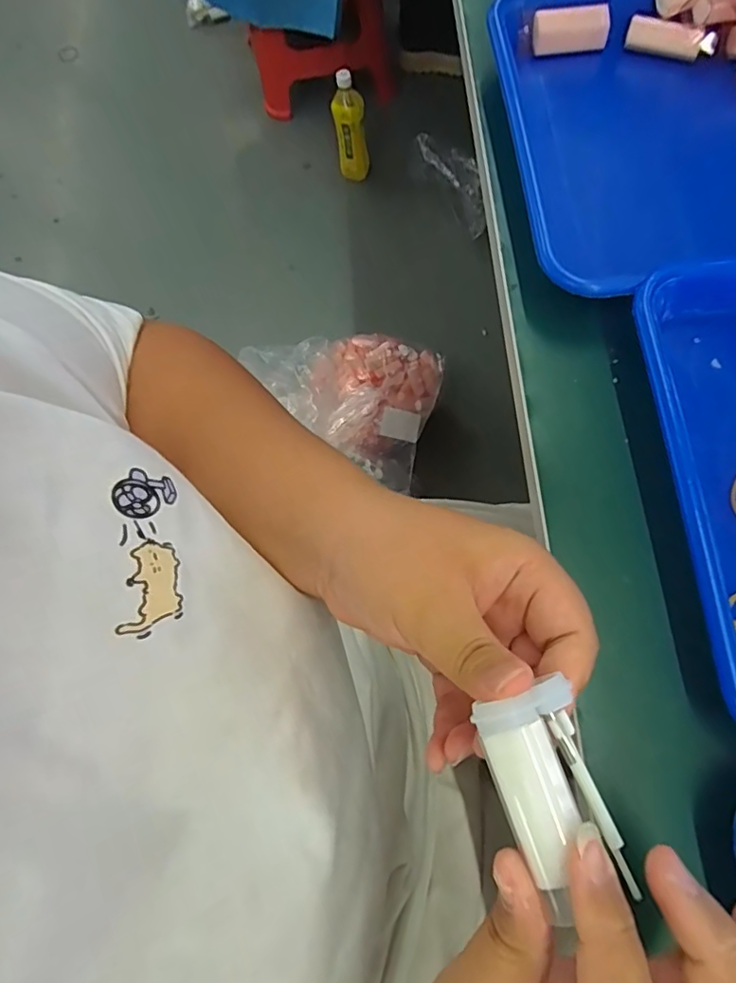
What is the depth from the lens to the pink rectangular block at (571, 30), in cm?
36.3
